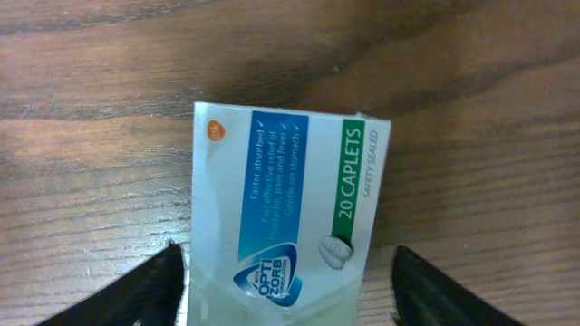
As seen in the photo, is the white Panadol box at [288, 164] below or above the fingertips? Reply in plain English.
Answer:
In the photo, the white Panadol box at [288, 164] is above the fingertips.
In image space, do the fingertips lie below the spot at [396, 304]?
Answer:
No.
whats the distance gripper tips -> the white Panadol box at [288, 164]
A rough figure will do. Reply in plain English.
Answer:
Around 4 centimetres to the white Panadol box.
